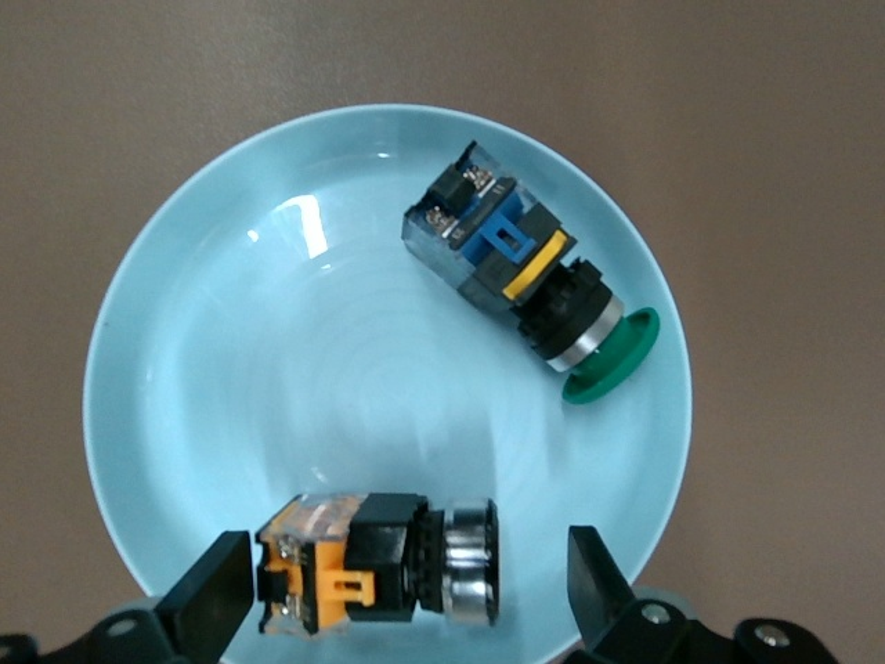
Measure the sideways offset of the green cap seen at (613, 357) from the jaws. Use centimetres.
Right 5.9cm.
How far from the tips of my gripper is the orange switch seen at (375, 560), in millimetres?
20mm.
